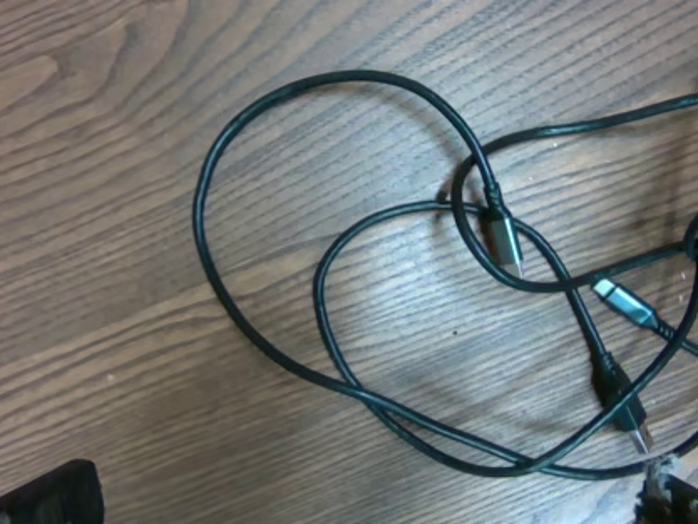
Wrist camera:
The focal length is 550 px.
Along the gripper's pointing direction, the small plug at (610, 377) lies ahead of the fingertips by 13.8 centimeters.
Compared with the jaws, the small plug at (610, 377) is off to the right.
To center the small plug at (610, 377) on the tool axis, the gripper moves 10.6 centimeters right and 6.8 centimeters down.
